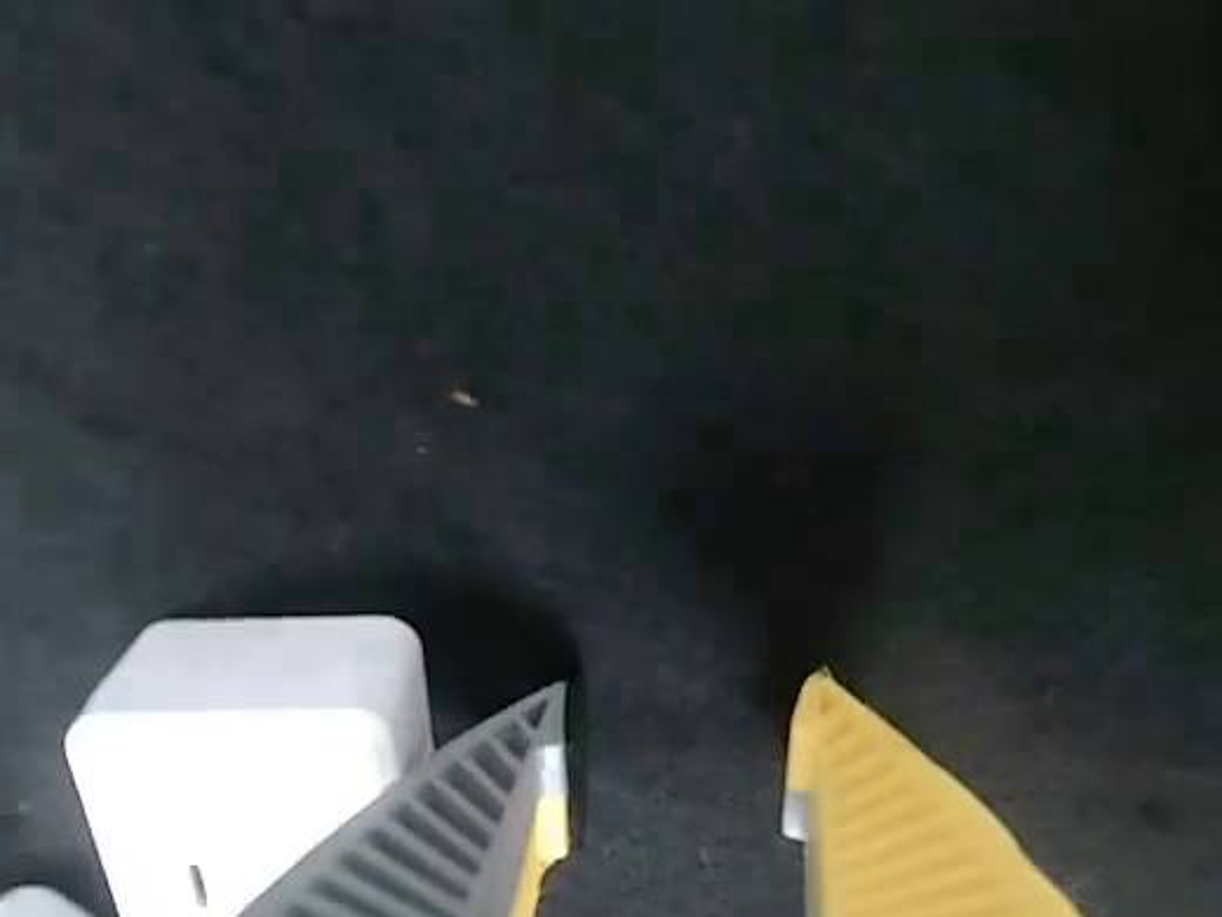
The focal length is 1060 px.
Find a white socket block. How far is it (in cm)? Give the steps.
Location: (262, 741)
Edge pixels: (99, 856), (370, 617)
Span in pixels = sqrt((370 - 99)^2 + (856 - 617)^2) = 361 px
Real span: about 4.6 cm
Depth = focal length * real span / span in pixels = 1060 * 4.6 / 361 = 13.5 cm
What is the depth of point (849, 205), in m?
0.118
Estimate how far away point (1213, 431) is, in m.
0.127
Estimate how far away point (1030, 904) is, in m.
0.094
